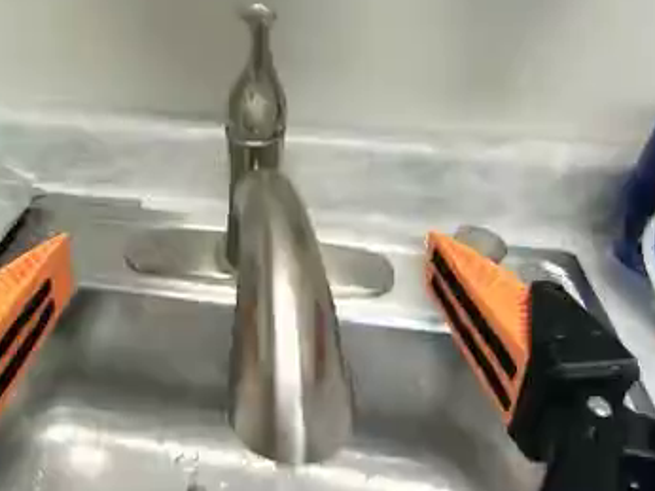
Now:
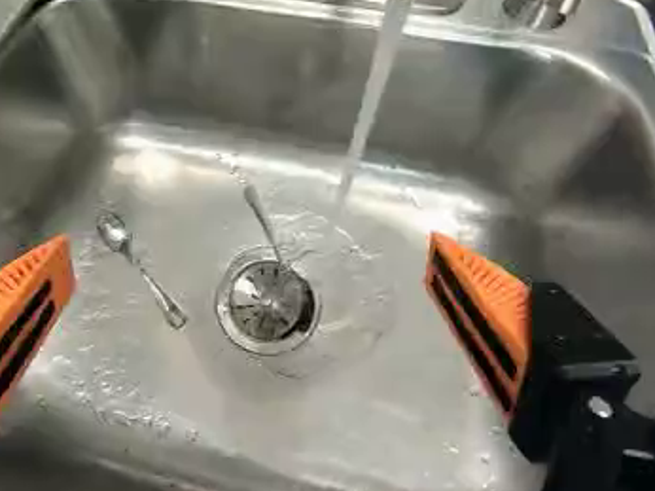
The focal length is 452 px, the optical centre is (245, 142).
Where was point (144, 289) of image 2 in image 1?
out of view
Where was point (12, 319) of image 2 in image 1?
on the gripper
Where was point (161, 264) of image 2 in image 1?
out of view
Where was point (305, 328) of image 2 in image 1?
out of view
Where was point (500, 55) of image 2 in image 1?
[438, 340]
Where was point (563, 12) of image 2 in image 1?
hidden
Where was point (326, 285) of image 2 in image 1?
out of view
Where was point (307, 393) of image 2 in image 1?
out of view
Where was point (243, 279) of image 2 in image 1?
out of view
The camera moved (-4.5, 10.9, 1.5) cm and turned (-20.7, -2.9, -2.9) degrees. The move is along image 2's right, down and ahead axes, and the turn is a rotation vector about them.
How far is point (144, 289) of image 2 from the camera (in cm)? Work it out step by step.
Match in image 1: out of view, so can't triangulate
Depth: about 49.3 cm
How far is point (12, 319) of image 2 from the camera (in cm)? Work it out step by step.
Match in image 1: it moves with the camera, so can't triangulate
Depth: about 13.6 cm
